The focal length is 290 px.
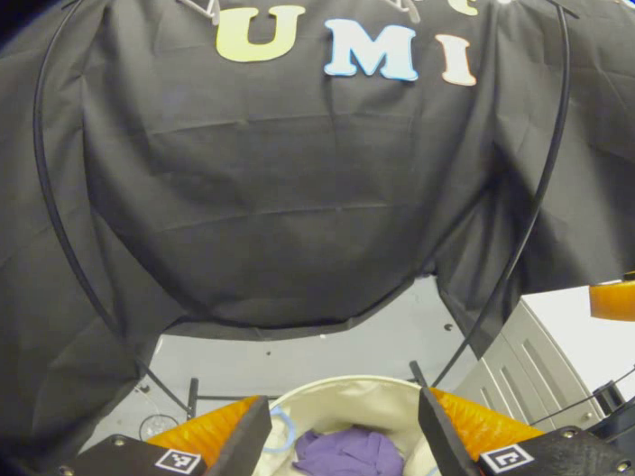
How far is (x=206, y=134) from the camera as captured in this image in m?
0.845

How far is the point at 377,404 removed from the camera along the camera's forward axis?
56.2cm

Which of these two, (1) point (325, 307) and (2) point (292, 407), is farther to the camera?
(1) point (325, 307)

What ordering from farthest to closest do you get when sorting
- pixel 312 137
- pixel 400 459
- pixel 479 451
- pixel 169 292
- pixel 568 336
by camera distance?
pixel 169 292 → pixel 312 137 → pixel 400 459 → pixel 568 336 → pixel 479 451

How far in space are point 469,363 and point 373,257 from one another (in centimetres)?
67.9

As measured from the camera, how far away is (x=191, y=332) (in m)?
1.178

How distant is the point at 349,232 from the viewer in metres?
1.108

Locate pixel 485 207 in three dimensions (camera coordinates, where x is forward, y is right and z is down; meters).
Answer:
(1.181, 0.783, -0.173)

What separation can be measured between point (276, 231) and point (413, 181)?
1.885 feet

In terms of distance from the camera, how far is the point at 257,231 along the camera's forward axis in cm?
103.7

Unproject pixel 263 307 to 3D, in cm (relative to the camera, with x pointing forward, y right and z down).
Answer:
(119.8, -23.5, 34.0)

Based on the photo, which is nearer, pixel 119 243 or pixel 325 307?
pixel 119 243

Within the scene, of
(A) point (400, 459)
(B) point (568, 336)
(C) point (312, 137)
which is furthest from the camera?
(C) point (312, 137)

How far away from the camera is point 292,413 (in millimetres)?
540

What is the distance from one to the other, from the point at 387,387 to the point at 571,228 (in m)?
0.937

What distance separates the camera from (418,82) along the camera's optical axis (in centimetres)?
89.1

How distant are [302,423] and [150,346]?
81.6 cm

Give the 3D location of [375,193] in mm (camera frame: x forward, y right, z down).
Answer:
(1059, 217, -193)

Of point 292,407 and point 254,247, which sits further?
point 254,247

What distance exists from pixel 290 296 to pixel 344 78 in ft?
3.241

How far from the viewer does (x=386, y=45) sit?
0.806 m

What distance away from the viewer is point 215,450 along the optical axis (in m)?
0.077

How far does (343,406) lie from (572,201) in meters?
1.106
